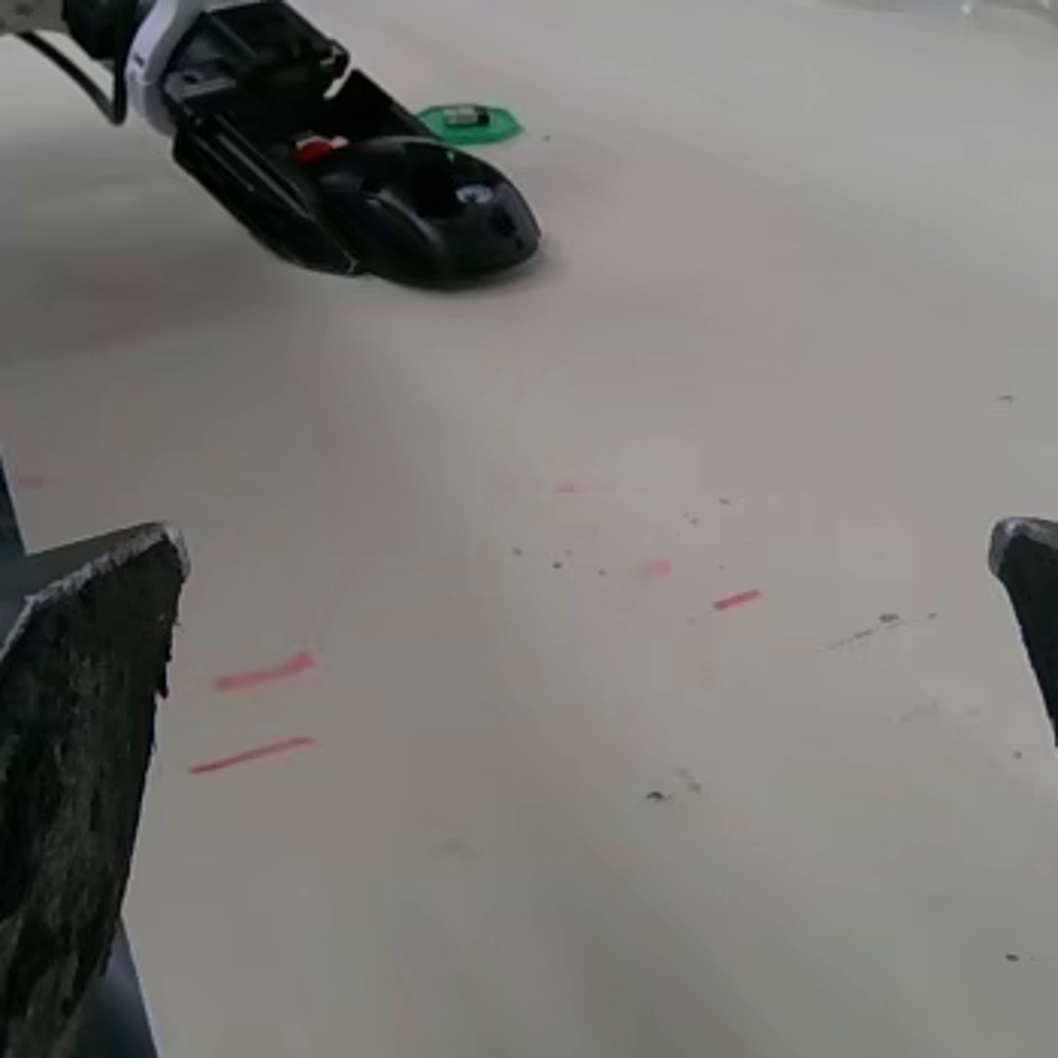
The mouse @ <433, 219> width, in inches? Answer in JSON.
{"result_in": 2.4}

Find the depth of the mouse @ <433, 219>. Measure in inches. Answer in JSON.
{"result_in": 15.3}

